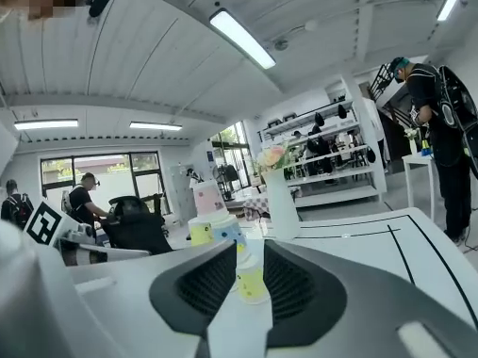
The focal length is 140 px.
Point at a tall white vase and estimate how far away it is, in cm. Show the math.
Pixel: (284, 215)
Endpoints: (269, 207), (293, 202)
Size in pixels = sqrt((293 - 269)**2 + (207 - 202)**2) = 25 px
Physical size ~ 8.2 cm
Depth = focal length * physical size / size in pixels = 140 * 8.2 / 25 = 45.9 cm
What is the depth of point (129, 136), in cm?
325.3
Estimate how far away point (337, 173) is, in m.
2.45
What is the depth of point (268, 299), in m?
0.22
